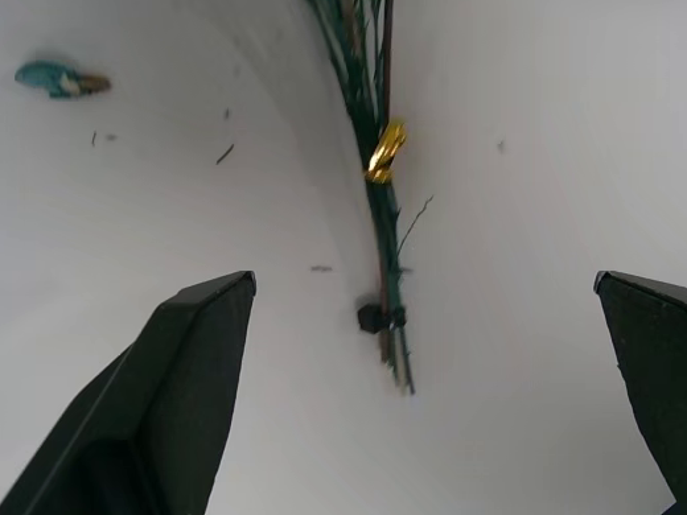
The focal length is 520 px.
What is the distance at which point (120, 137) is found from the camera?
15.2 cm

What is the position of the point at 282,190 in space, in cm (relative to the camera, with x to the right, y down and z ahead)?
(-1.8, -2.0, 15.9)

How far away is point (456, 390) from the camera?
0.181m

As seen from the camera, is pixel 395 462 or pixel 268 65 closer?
pixel 268 65

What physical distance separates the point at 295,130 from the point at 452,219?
0.187ft

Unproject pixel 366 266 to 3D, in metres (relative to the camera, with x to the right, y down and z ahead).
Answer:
(0.008, 0.003, 0.168)

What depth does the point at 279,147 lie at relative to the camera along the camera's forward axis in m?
0.156

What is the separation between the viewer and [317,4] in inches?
5.77

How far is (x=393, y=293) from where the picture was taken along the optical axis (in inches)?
6.53

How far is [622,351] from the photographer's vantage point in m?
0.092

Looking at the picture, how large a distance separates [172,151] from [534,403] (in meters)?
0.149

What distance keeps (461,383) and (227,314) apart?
11.4 centimetres

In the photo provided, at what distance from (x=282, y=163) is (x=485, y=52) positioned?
0.070 metres

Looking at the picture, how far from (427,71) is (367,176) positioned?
0.037 m

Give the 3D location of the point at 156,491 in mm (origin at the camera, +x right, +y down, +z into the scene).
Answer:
(-23, 29, 65)

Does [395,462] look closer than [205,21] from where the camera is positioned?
No

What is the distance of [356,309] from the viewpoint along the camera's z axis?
17.1 cm

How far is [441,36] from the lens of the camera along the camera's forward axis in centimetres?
15.2

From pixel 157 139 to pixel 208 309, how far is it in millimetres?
88

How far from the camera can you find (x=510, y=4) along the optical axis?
152 millimetres
